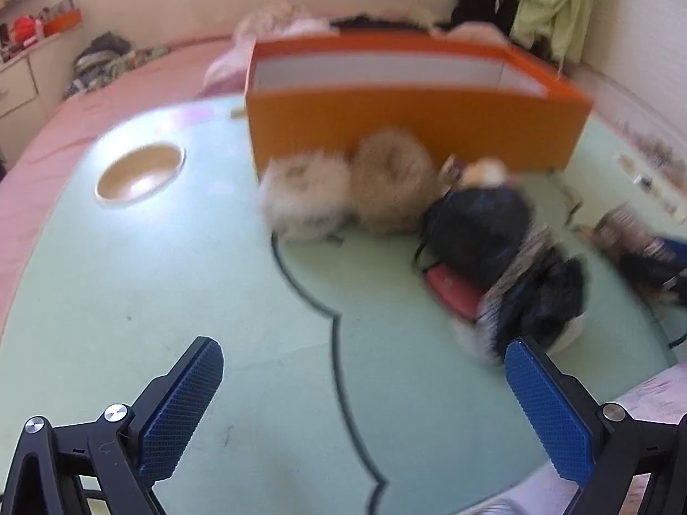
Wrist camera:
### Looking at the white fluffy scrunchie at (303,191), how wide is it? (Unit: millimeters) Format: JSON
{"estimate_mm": 45}

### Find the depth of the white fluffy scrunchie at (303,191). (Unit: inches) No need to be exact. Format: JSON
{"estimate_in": 6}

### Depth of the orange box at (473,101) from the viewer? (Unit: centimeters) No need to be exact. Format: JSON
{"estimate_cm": 18}

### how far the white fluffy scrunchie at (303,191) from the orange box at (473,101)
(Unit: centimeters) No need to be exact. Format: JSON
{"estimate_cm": 11}

